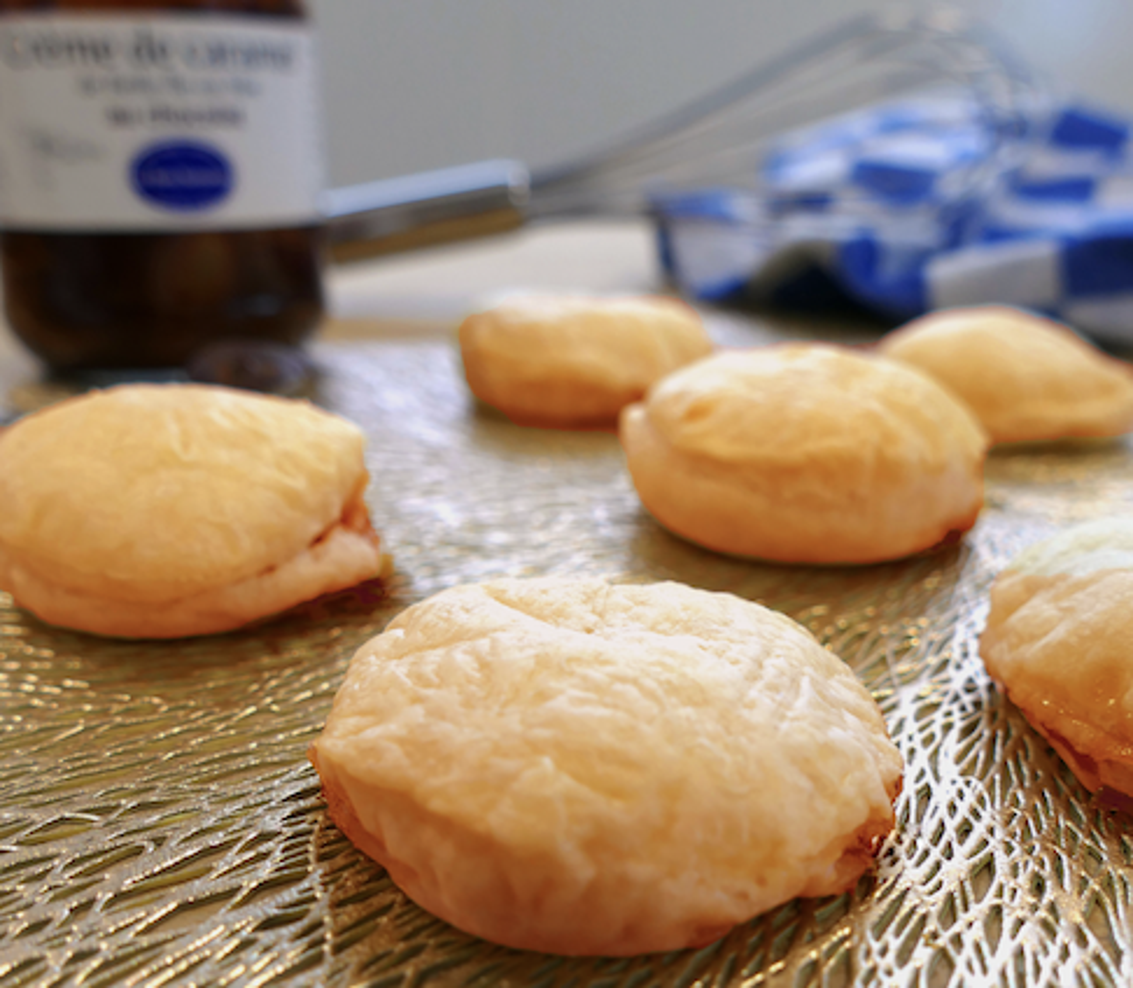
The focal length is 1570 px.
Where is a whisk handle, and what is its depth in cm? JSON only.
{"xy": [425, 208], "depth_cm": 41.2}
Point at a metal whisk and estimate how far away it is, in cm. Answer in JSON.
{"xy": [705, 136], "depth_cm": 43.5}
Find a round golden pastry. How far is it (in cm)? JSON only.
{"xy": [604, 765], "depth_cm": 21.7}
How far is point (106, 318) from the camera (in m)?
0.326
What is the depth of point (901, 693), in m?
0.249
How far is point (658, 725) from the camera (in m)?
0.219
